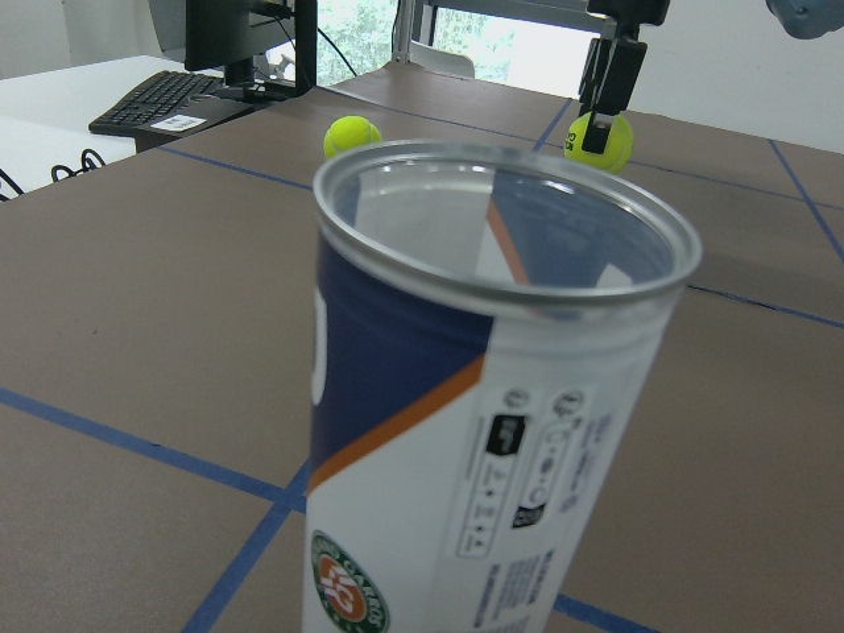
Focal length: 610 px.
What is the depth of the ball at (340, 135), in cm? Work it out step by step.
Actual size ≈ 6.2 cm
Edges: (323, 141), (373, 125)
Apparent size = √((373 − 323)² + (141 − 125)²) = 52 px
Depth = focal length × actual size ÷ apparent size = 610 × 6.2 ÷ 52 = 72.7 cm
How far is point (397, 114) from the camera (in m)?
0.996
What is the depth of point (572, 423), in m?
0.112
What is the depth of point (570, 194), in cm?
15.0
